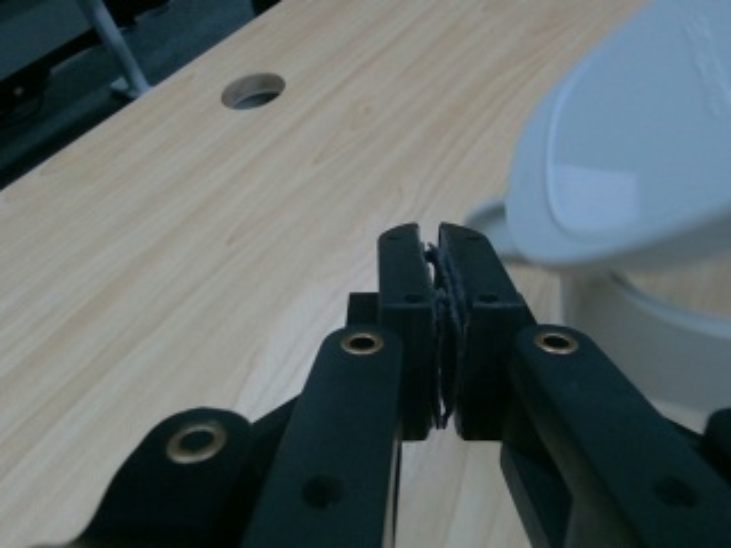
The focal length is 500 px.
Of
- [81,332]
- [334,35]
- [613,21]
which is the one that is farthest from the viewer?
[334,35]

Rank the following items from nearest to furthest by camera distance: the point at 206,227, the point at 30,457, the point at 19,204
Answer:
the point at 30,457 < the point at 206,227 < the point at 19,204

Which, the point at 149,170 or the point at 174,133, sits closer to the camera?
the point at 149,170

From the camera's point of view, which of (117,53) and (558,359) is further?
(117,53)

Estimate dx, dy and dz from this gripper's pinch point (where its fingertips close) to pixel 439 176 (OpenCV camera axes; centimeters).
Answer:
(2.8, -5.9, 17.9)

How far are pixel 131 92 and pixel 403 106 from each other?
5.490ft

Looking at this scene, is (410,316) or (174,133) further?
(174,133)

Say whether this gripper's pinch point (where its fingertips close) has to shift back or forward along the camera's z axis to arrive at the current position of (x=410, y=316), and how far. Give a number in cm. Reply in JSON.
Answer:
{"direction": "back", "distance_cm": 3.0}

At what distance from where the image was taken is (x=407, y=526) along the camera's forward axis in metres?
0.179

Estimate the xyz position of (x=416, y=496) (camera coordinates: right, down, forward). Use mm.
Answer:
(19, 83, 184)

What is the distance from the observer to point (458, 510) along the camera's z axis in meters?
0.179

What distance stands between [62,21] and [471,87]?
5.211ft

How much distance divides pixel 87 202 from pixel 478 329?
0.321m

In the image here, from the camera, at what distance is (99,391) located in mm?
238

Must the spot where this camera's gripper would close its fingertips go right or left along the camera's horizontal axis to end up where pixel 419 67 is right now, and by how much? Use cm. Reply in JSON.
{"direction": "right", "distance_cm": 2.4}

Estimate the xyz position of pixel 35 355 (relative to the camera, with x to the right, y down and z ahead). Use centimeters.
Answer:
(-16.6, 4.1, 25.8)

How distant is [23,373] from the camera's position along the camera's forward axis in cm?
25.2

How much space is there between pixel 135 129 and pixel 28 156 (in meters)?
1.599

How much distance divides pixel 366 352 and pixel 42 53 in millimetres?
1796

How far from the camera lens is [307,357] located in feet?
0.756

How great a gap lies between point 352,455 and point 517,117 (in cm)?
30.2

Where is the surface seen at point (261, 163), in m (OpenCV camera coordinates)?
(-0.067, -0.072, 0.324)

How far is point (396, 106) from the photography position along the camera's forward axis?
339 mm

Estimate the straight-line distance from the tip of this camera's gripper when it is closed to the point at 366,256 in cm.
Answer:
15.2

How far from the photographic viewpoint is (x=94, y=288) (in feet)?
0.916

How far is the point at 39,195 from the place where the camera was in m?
0.340

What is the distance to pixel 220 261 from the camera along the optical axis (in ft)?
0.908
